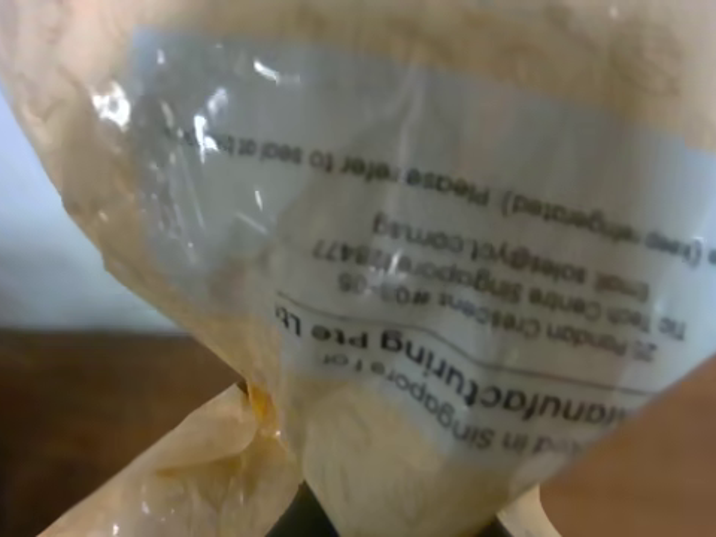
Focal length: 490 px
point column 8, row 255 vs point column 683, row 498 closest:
Point column 683, row 498
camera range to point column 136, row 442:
0.499 m
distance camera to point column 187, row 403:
0.504 m
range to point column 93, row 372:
0.596 m
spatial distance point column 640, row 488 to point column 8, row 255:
0.694 m
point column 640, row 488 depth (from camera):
0.301 m
